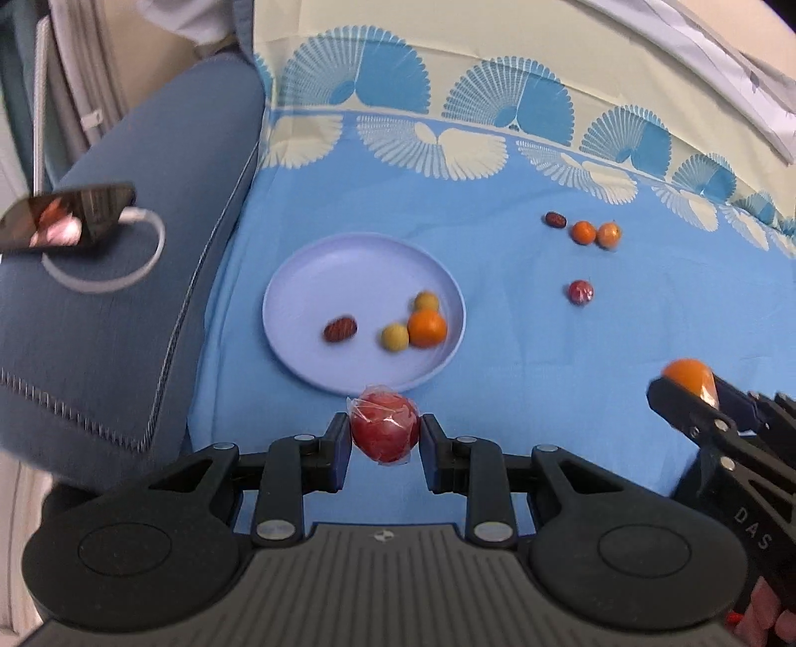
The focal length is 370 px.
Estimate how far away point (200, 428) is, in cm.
28.0
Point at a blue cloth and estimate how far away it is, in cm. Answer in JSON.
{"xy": [498, 209], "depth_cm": 50.8}
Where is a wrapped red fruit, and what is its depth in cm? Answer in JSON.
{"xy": [384, 431], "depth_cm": 13.5}
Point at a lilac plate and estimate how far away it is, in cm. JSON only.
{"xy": [299, 279], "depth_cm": 38.7}
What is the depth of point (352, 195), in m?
0.499
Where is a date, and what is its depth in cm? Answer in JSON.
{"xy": [340, 329], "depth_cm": 34.6}
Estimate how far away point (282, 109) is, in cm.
53.9
